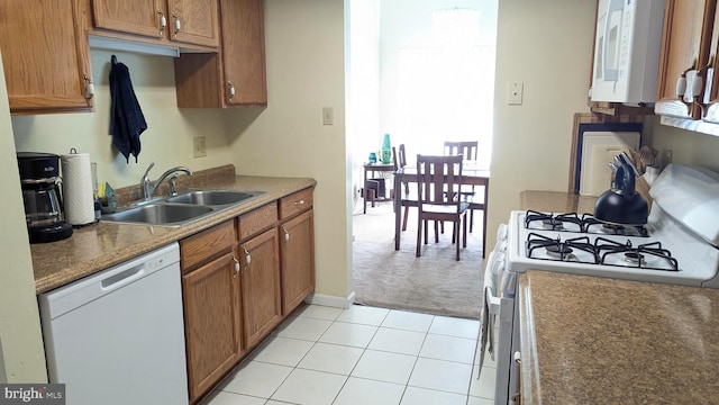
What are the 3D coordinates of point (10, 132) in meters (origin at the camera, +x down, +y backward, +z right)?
(-0.17, -1.21, -0.86)

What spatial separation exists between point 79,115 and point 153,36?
0.47m

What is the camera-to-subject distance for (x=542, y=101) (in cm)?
278

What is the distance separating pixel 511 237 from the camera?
182 centimetres

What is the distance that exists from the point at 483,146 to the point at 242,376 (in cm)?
465

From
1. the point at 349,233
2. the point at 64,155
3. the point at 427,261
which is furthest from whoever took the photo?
the point at 427,261

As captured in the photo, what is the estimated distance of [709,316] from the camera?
1.19 metres

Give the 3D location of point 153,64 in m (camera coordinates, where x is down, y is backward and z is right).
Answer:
(-0.73, -2.62, -1.09)

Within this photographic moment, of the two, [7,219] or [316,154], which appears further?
[316,154]

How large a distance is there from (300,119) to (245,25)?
64 centimetres

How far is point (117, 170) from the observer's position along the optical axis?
2.40m

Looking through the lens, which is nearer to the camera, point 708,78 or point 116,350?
point 708,78

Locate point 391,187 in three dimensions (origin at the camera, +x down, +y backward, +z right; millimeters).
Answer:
(-203, -6629, 429)

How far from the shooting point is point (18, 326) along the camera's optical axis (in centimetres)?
129

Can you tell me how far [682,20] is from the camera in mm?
1378

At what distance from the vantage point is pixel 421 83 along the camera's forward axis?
649 cm

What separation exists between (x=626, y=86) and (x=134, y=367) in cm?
192

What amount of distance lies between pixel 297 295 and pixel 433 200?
182 centimetres

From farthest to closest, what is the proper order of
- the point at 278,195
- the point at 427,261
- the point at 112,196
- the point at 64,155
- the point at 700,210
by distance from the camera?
1. the point at 427,261
2. the point at 278,195
3. the point at 112,196
4. the point at 64,155
5. the point at 700,210

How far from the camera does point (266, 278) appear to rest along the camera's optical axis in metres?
2.67

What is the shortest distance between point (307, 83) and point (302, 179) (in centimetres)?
60

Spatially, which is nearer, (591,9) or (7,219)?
(7,219)

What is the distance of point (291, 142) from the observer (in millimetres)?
3189
